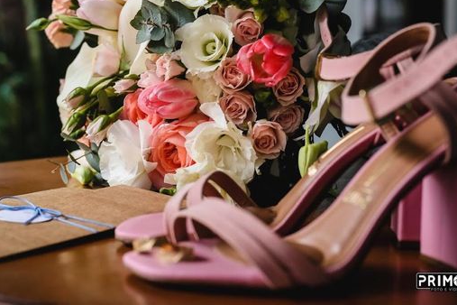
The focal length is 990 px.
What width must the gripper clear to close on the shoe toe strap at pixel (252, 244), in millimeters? Approx. 21 mm
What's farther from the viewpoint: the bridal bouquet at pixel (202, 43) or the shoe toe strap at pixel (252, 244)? The bridal bouquet
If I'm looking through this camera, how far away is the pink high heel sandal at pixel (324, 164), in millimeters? Approx. 645 mm
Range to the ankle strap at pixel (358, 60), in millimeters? Approx. 618 mm
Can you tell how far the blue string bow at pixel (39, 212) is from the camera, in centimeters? Approx. 68.8 cm
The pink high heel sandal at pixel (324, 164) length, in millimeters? Approx. 243 mm
